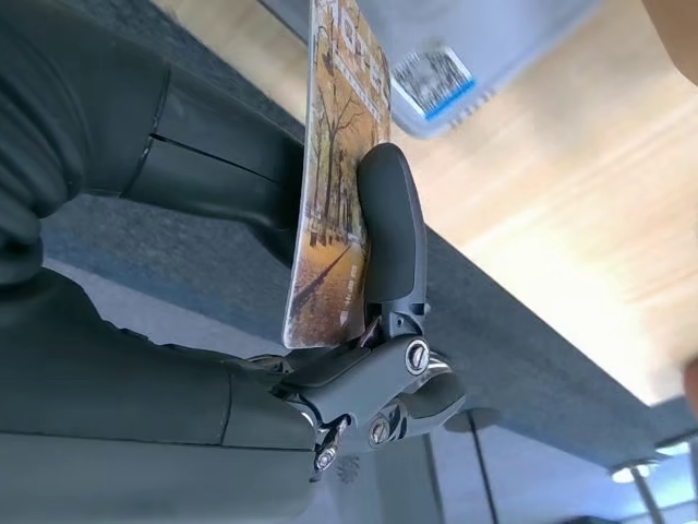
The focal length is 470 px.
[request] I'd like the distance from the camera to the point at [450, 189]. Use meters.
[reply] approximately 0.225 m
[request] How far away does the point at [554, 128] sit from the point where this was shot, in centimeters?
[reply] approximately 20.4 cm
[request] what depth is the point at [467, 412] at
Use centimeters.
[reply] approximately 215.6 cm
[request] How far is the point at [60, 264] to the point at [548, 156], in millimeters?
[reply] approximately 1345 mm
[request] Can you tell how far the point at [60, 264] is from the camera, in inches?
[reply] approximately 49.5 in
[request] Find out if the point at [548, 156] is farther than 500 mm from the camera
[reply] no
